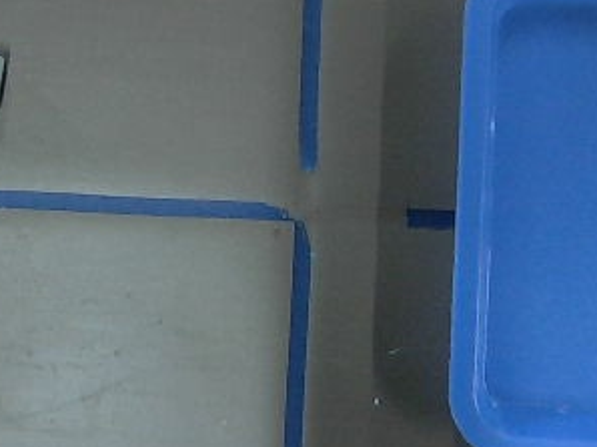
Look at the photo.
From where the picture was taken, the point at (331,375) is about five hundred twenty-seven millimetres away.
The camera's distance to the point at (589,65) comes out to five hundred thirteen millimetres.
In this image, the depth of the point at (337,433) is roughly five hundred thirty millimetres.
